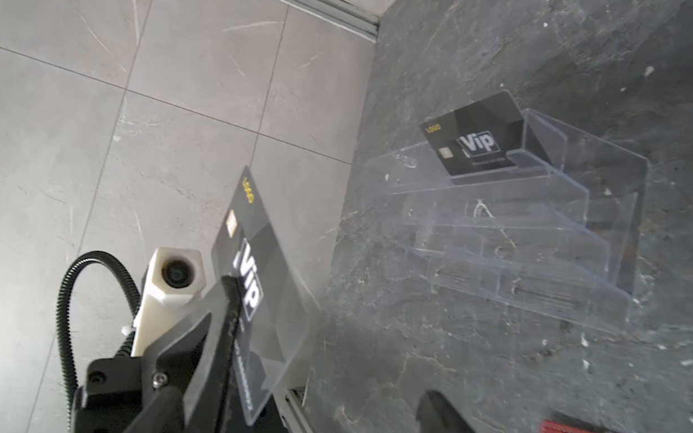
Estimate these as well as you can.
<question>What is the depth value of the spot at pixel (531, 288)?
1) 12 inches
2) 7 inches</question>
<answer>1</answer>
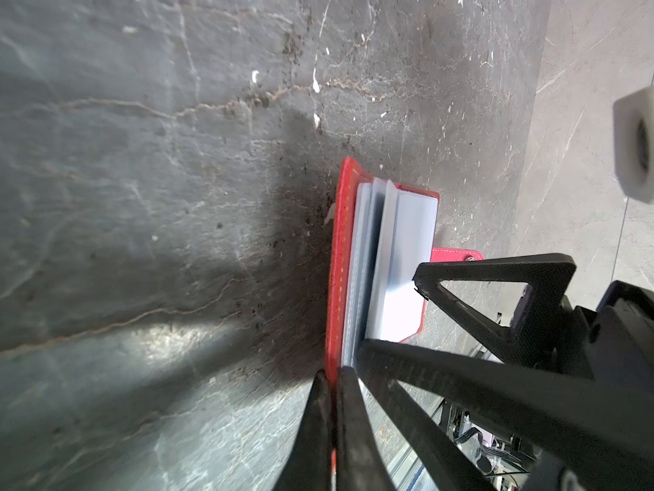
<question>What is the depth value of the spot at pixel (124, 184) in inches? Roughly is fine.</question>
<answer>3 inches</answer>
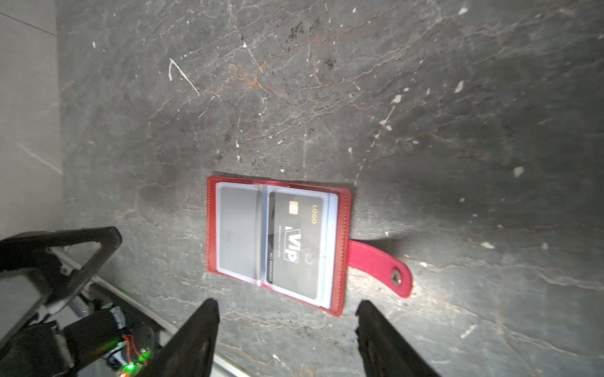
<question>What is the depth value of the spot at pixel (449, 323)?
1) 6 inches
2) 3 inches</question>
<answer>1</answer>
